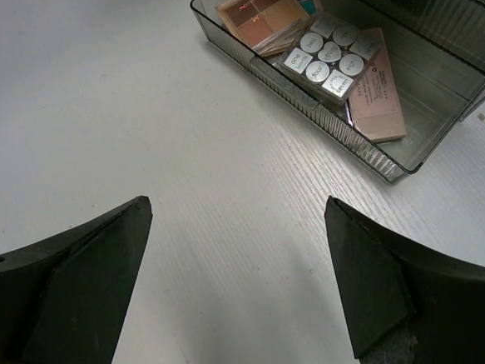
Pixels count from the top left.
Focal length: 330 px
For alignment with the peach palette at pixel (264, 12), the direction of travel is right.
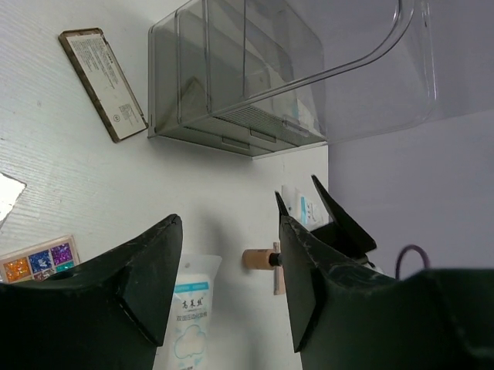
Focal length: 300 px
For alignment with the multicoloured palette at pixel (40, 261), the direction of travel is left.
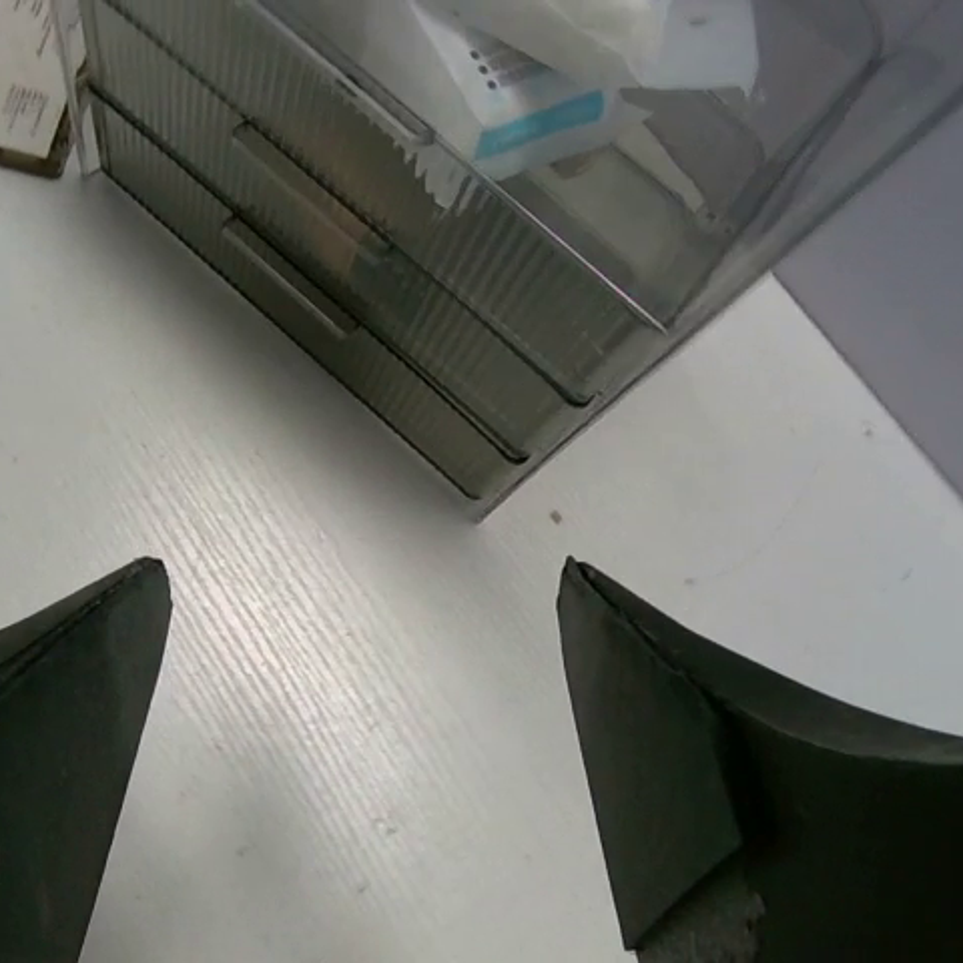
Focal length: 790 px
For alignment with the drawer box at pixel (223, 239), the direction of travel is left.
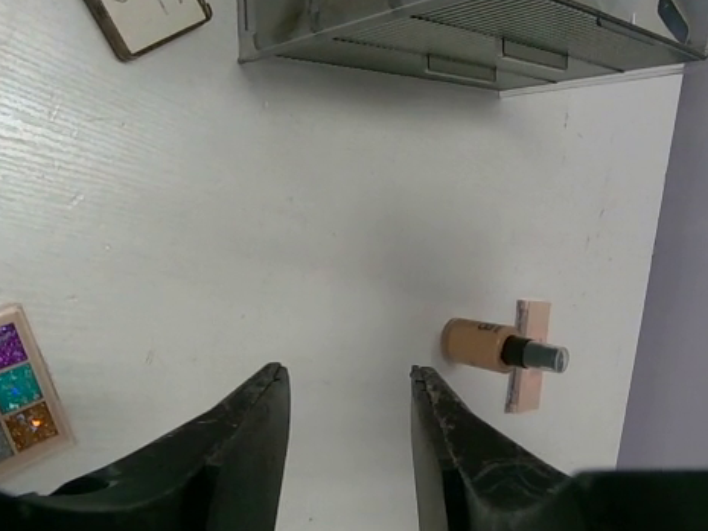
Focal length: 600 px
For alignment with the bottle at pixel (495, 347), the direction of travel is right.
